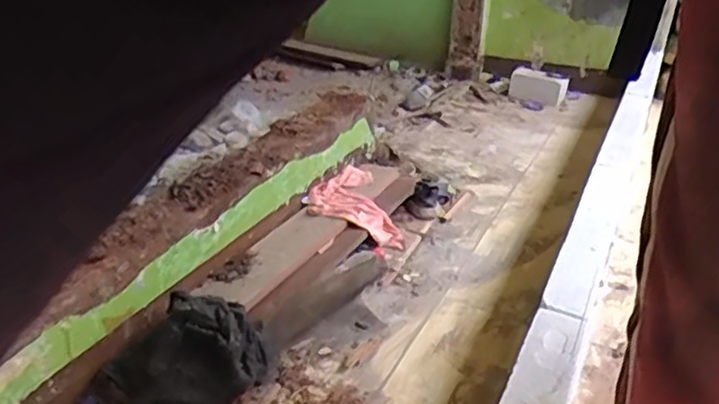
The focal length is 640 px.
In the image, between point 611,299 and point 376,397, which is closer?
point 376,397

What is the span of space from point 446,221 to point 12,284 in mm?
1565

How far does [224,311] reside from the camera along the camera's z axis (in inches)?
41.75

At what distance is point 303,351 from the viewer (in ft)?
3.916

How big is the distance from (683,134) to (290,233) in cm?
100.7

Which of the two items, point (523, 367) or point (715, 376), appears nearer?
point (715, 376)

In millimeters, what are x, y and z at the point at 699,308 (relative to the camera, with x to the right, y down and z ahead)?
(282, 89, 532)

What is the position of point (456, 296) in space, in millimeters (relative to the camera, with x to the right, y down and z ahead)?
(210, 205, 1386)

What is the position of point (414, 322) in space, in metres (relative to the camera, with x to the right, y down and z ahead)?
(0.111, 0.244, 1.292)

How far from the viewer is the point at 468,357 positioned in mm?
1197

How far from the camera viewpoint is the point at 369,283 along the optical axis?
1.334m

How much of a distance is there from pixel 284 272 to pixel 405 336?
0.277 m

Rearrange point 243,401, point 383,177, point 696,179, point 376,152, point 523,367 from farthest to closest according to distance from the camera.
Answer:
1. point 376,152
2. point 383,177
3. point 243,401
4. point 523,367
5. point 696,179

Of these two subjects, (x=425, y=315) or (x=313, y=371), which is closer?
(x=313, y=371)

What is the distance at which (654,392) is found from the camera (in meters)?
0.612

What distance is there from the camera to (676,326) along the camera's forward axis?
0.568 meters

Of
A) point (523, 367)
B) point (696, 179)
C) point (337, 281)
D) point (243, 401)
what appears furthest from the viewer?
point (337, 281)

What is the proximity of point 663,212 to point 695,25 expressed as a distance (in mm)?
169

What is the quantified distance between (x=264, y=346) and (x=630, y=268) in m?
0.887

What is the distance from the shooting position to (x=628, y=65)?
605mm

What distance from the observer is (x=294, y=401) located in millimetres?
1083

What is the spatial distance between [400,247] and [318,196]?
24.4 cm

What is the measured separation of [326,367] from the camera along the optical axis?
1.161 m
